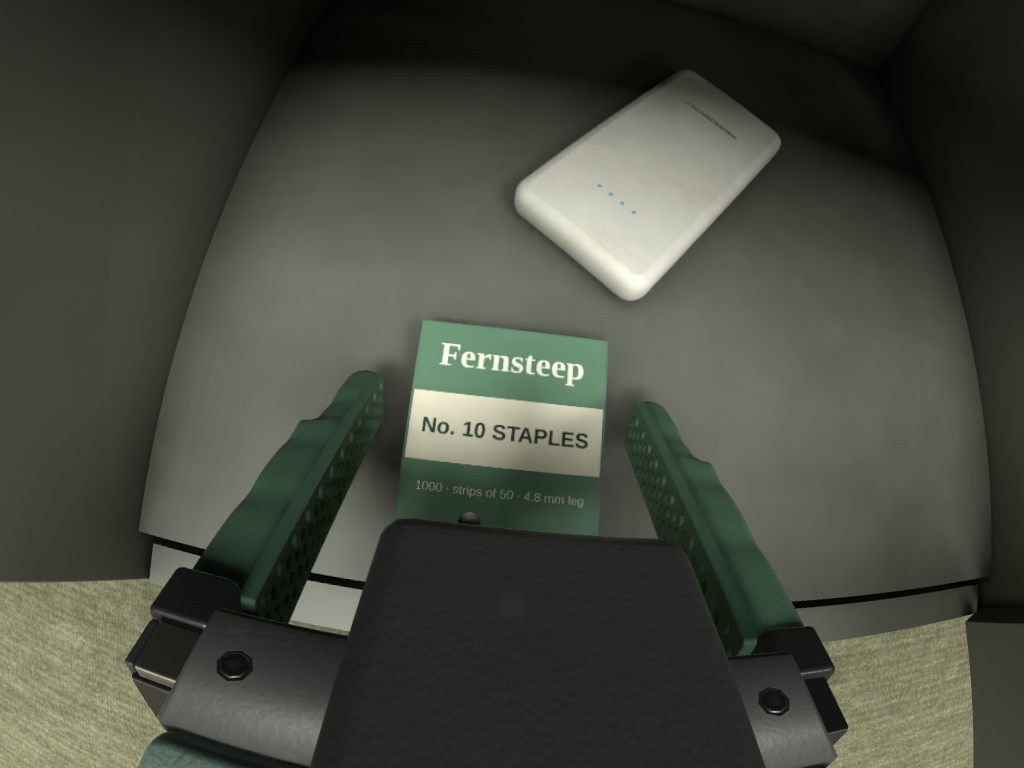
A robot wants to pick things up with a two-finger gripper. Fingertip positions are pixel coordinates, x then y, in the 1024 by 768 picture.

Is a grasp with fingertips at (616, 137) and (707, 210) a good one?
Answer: No

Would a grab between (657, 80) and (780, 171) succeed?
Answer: No

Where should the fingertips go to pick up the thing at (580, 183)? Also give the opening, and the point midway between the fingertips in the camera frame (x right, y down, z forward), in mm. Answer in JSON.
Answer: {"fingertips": [[588, 118], [736, 233]], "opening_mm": 90, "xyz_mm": [69, -98, 220]}

